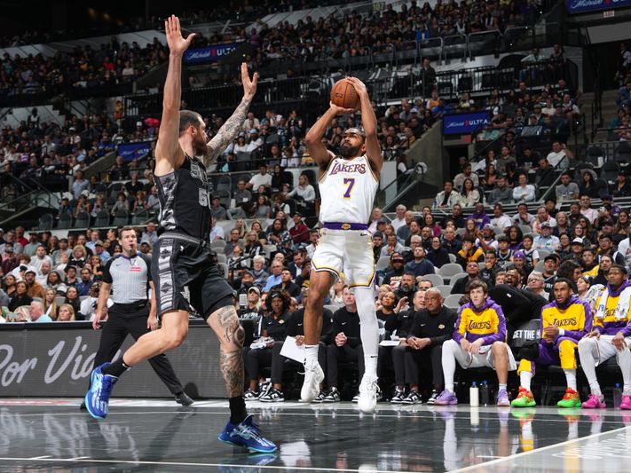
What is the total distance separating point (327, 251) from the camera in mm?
7671

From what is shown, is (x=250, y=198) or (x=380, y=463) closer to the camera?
(x=380, y=463)

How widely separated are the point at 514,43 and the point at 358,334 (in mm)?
17269

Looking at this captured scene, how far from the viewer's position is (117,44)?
1477 inches

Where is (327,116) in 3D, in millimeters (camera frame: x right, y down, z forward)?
(96, -993, 7558)

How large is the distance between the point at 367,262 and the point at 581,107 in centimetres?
1898

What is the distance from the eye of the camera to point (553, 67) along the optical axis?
24.4 meters

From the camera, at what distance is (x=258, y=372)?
12.7 m

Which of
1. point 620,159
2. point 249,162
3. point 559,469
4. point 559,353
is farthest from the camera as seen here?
point 249,162

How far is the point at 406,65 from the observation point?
28.0 meters

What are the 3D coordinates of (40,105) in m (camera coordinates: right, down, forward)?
(-10.31, -4.92, 34.36)

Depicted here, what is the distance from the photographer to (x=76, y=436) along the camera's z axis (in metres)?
7.41

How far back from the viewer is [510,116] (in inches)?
889

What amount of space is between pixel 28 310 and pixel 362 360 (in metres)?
6.52

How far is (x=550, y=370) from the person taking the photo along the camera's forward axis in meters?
10.8

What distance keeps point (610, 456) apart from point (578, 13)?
24786 millimetres

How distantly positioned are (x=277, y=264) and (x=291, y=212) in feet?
16.6

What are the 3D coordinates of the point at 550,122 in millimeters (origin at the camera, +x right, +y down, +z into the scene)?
(5487, -2651, 21196)

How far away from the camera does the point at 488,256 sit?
1390 cm

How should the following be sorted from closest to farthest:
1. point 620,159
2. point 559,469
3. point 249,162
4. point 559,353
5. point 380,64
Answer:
point 559,469 → point 559,353 → point 620,159 → point 249,162 → point 380,64

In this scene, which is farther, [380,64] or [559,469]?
[380,64]

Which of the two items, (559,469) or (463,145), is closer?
(559,469)

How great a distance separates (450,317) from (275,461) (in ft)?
19.8
